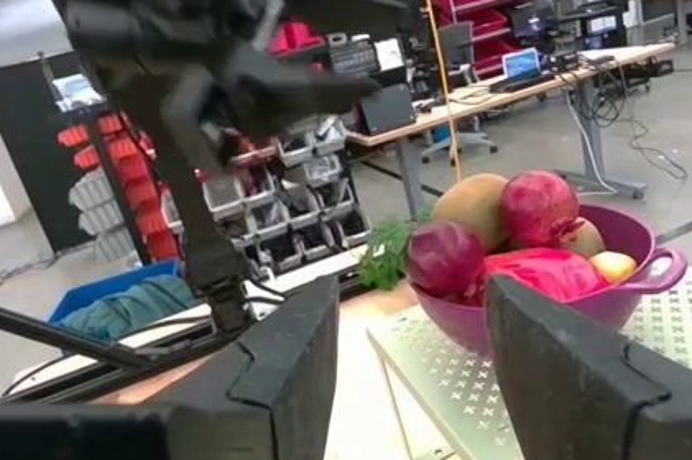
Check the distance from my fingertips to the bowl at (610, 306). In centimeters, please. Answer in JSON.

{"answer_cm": 20.4}

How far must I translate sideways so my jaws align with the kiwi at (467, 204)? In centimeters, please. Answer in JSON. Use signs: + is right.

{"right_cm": 6.1}

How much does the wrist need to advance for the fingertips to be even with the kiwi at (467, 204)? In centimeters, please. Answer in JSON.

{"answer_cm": 23.6}

